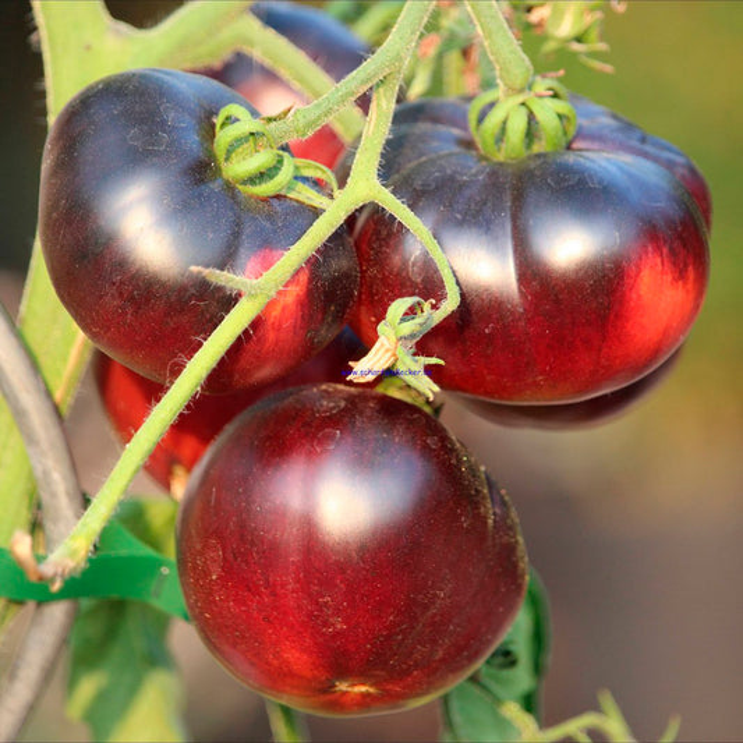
- the green calyx located at 264,161 distance from viewpoint: 34.4 cm
- width of the dark purple tomato located at 538,257: 6.9 cm
- the dark purple tomato located at 538,257 z-depth: 35.9 cm
- the green leaf located at 503,678 depth estimate: 42.7 cm
